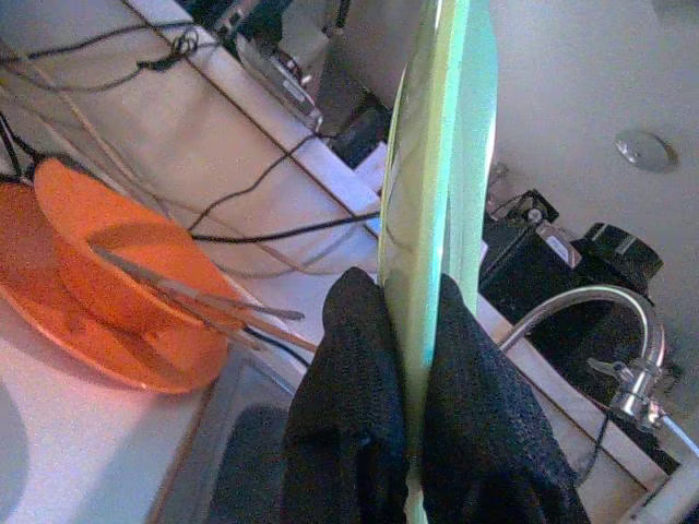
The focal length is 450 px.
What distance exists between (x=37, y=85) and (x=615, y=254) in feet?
2.559

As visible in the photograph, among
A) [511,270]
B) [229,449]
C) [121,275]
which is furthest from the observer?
[511,270]

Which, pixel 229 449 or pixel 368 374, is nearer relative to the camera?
pixel 368 374

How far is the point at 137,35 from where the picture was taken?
472 mm

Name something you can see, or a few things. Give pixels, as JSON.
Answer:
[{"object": "orange bowl", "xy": [125, 274]}]

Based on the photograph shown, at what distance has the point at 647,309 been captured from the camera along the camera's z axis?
1.318 feet

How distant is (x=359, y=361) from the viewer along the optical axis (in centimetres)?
6.3

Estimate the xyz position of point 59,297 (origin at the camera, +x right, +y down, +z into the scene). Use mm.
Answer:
(-203, 22, 296)

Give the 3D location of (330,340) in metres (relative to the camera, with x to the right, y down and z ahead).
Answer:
(-0.004, 0.012, 0.068)

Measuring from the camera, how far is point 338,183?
51.2 cm

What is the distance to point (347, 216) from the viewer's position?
0.540 meters

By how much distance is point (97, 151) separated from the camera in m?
0.486

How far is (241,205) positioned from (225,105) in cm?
11.6

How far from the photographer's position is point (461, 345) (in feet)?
0.218

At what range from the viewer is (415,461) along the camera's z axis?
6.8cm

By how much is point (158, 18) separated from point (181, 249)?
25.3cm

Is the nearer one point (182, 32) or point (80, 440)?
point (80, 440)

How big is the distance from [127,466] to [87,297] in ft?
0.392
